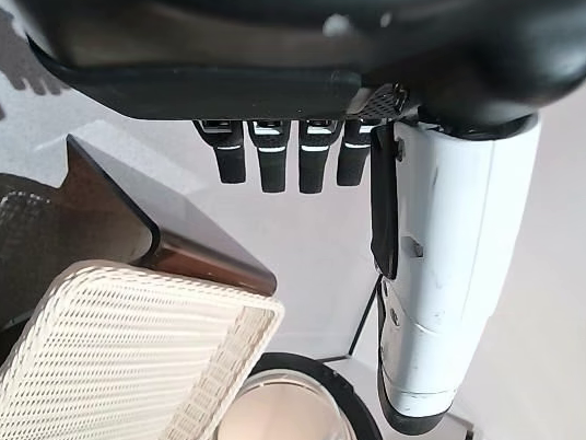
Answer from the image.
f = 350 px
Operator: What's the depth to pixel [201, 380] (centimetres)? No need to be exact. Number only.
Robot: 51
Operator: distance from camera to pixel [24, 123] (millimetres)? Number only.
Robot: 474
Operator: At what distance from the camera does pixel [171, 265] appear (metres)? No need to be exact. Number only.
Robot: 0.38
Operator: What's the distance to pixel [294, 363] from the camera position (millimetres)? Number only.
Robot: 714
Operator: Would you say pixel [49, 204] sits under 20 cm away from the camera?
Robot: no
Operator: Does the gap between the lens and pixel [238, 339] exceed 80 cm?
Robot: no
